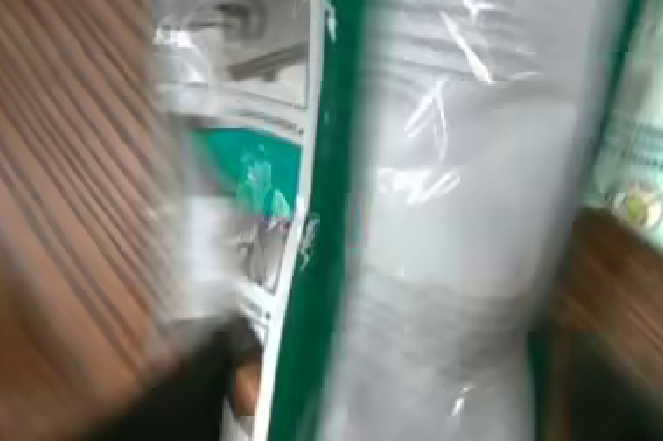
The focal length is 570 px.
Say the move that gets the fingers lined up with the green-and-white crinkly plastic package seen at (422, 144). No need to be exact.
Right by 0 centimetres, up by 2 centimetres.
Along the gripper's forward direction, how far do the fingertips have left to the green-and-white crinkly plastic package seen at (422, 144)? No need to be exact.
4 centimetres.
